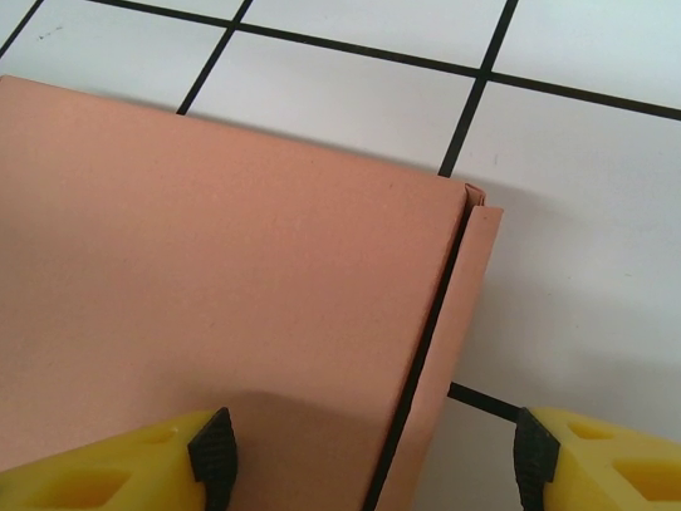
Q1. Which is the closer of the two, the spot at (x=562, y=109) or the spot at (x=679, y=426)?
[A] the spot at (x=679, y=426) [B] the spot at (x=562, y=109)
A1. [A] the spot at (x=679, y=426)

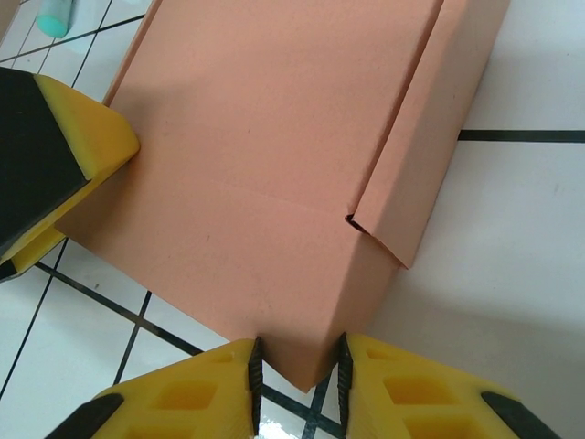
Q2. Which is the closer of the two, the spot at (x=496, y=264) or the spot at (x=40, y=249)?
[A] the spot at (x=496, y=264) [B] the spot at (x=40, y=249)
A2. [A] the spot at (x=496, y=264)

